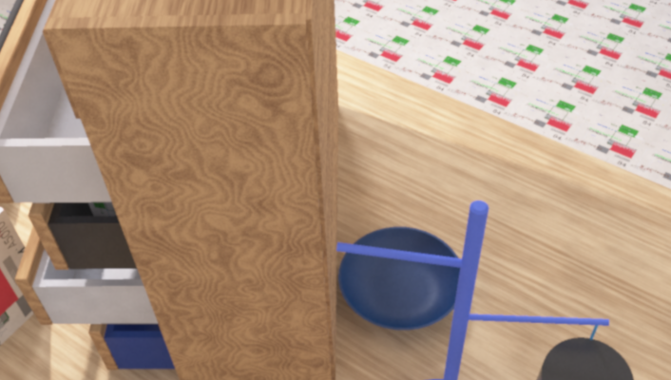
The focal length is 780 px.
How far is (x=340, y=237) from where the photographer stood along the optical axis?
0.993 m

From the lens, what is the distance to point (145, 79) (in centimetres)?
52.5

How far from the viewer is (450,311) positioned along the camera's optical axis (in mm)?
883

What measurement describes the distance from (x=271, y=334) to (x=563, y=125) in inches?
56.03

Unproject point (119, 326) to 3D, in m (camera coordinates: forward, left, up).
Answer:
(0.844, 0.233, -0.147)

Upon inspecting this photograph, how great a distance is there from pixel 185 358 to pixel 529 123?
141.3 centimetres

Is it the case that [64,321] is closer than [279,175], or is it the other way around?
[279,175]

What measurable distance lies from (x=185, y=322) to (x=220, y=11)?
35.9cm

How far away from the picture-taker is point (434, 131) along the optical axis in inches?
43.84

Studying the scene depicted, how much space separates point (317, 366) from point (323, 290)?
0.465ft

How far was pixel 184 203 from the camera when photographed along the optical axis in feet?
2.042

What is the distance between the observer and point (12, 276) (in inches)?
34.46

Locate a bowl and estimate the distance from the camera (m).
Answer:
(399,281), 0.942 m

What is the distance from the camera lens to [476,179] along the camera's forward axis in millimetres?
1052

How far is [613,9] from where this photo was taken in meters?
2.316

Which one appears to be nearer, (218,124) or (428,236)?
(218,124)

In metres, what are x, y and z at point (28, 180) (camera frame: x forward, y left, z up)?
(0.632, 0.247, 0.007)
